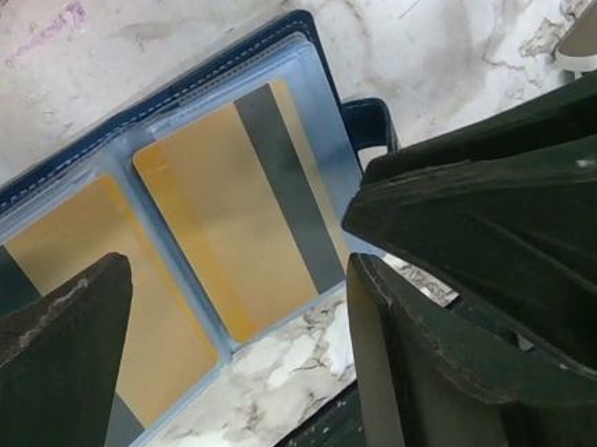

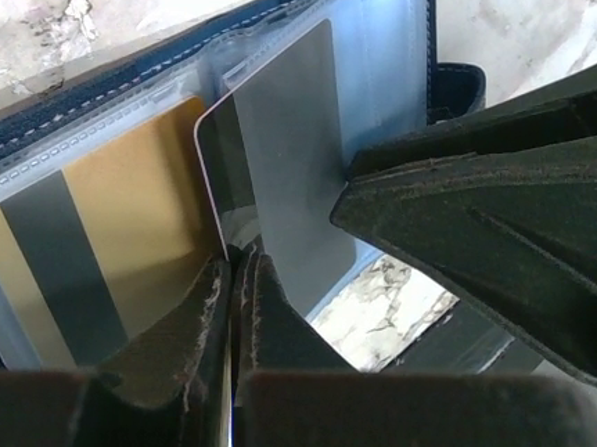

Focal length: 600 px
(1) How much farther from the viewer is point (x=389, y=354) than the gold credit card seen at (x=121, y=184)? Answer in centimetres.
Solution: 13.9 cm
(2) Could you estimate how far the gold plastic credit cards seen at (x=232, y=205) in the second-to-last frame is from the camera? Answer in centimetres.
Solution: 20.0 cm
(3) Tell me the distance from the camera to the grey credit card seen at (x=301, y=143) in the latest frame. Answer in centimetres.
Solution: 15.6 cm
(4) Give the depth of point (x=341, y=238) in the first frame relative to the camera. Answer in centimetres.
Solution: 22.5 cm
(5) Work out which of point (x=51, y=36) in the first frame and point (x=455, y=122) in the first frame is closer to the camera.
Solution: Point (x=51, y=36) in the first frame
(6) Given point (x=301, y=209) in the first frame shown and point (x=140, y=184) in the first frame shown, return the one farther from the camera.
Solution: Point (x=301, y=209) in the first frame shown
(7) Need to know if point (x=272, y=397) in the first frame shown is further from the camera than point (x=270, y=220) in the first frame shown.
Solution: Yes
